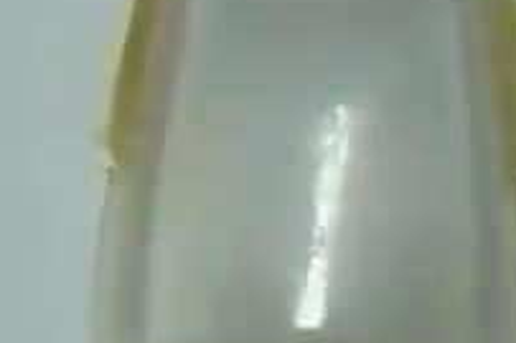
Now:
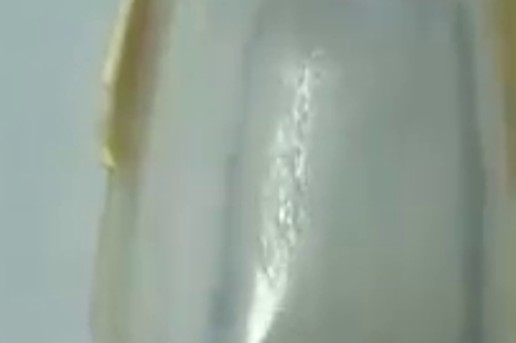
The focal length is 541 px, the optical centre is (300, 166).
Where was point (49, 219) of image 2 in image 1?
out of view
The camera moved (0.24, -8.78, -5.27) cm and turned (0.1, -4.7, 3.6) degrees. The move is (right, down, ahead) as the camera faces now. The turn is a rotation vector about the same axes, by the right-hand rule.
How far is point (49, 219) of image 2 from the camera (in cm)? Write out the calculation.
In image 1: out of view, so can't triangulate
Depth ≈ 24.7 cm
